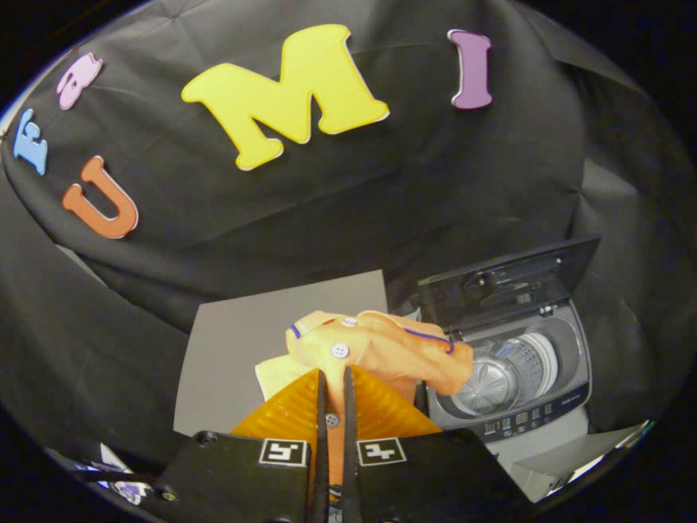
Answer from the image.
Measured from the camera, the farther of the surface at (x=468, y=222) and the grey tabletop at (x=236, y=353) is the surface at (x=468, y=222).
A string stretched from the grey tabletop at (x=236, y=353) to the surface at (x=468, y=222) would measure 29.7 inches.
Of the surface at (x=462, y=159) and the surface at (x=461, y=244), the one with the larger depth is the surface at (x=461, y=244).
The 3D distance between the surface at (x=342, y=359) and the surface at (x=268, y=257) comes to 25.3 inches.
